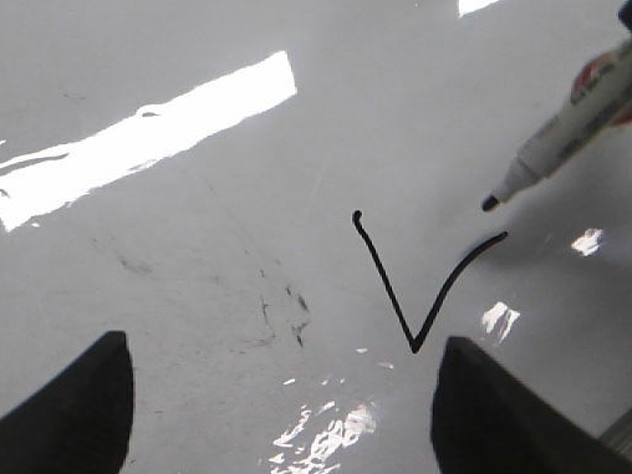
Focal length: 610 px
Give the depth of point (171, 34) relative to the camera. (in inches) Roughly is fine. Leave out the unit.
10
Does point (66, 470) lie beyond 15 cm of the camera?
No.
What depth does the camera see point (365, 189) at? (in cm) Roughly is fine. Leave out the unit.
26
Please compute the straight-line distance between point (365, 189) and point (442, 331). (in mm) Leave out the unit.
66
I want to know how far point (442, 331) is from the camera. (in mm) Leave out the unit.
251
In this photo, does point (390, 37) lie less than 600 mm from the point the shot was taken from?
Yes.
